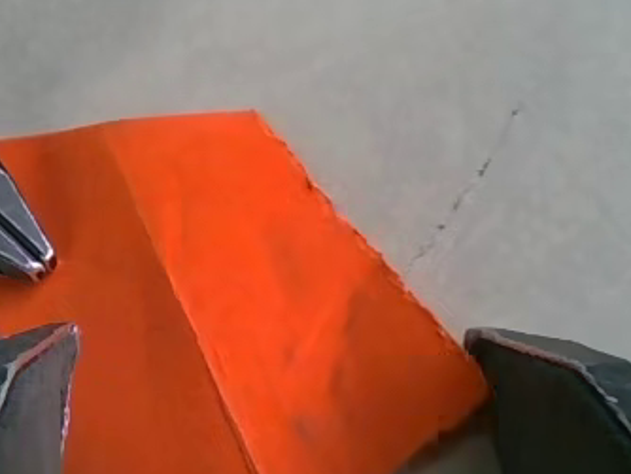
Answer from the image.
Q: Point (x=458, y=384) — depth?
Options: 7cm | 17cm | 11cm
A: 11cm
Q: What is the distance between the camera and point (x=531, y=355)?
Options: 9cm | 18cm
A: 9cm
Q: What's the camera depth reading for point (x=409, y=78)?
Options: 6cm | 13cm | 3cm
A: 13cm
Q: Depth of point (x=392, y=21) from the viewer?
Options: 14cm | 10cm
A: 14cm
Q: How much farther off is point (x=118, y=84) than point (x=567, y=104)?
Options: 3cm | 5cm
A: 5cm
